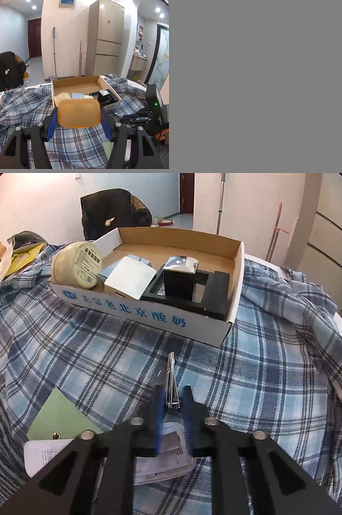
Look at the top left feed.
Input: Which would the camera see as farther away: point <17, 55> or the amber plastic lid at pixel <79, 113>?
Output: point <17, 55>
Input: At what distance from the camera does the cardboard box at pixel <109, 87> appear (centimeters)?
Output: 33.9 centimeters
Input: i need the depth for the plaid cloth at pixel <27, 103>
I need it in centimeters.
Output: 23.3 centimeters
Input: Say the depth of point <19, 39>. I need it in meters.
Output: 2.001 meters
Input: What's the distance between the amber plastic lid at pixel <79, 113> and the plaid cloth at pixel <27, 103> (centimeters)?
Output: 24.4 centimeters
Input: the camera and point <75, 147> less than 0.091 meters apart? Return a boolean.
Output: false
